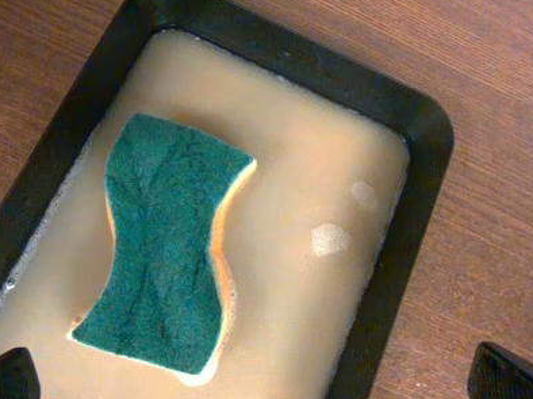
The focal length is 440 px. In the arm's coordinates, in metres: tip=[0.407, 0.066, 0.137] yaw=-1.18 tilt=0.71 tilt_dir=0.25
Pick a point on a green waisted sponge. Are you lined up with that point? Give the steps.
Green waisted sponge: at (157, 321)
Where the gripper would land if it went straight down: (222, 345)
Offset right in the image ≈ -0.030 m
Offset up in the image ≈ 0.010 m
Image right, in the arm's axes = (cos(yaw), sin(yaw)) = (cos(-1.18), sin(-1.18)) = (0.381, -0.925)
Image up, in the arm's axes = (-sin(yaw), cos(yaw)) = (0.925, 0.381)
Move = offset right × image right + offset up × image up = -0.030 × (0.381, -0.925) + 0.010 × (0.925, 0.381) = (-0.002, 0.032) m
Target = tip + move = (0.407, 0.066) + (-0.002, 0.032) = (0.405, 0.098) m
Distance to move = √((-0.002)² + 0.032²) = 0.032 m
Lined up (within 0.02 m)? 0.032 ≥ 0.02, so no
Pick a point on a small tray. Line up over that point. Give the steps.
Small tray: at (167, 4)
Where the gripper would land if it went straight down: (222, 345)
Offset right in the image ≈ -0.038 m
Offset up in the image ≈ 0.186 m
Image right, in the arm's axes = (cos(yaw), sin(yaw)) = (cos(-1.18), sin(-1.18)) = (0.381, -0.925)
Image up, in the arm's axes = (-sin(yaw), cos(yaw)) = (0.925, 0.381)
Move = offset right × image right + offset up × image up = -0.038 × (0.381, -0.925) + 0.186 × (0.925, 0.381) = (0.158, 0.106) m
Target = tip + move = (0.407, 0.066) + (0.158, 0.106) = (0.565, 0.172) m
Distance to move = √(0.158² + 0.106²) = 0.190 m
Lined up before the move (within 0.02 m)? 0.190 ≥ 0.02, so no
